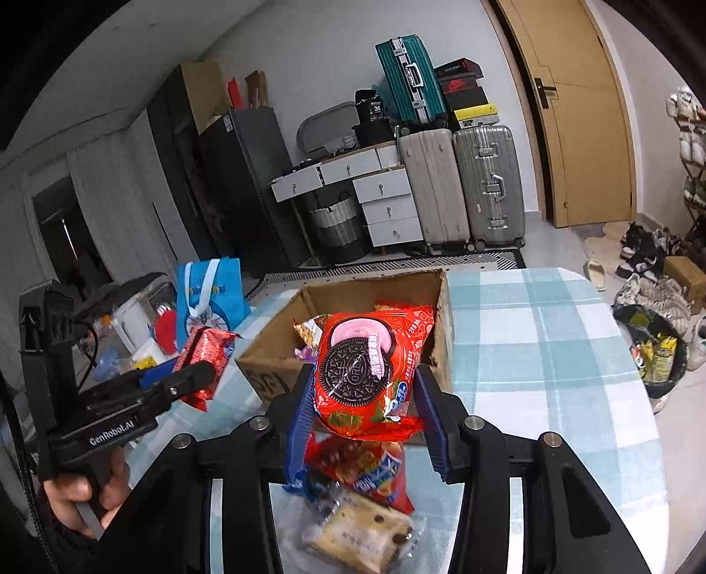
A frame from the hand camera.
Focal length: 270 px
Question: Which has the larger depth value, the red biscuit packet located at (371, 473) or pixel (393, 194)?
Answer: pixel (393, 194)

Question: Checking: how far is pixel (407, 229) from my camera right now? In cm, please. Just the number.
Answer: 183.4

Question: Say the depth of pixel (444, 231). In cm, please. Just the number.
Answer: 172.9

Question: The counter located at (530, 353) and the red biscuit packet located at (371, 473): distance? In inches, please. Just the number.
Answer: 9.7

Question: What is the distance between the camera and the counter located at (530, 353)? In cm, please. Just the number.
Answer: 30.0

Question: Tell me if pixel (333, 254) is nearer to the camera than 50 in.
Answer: no

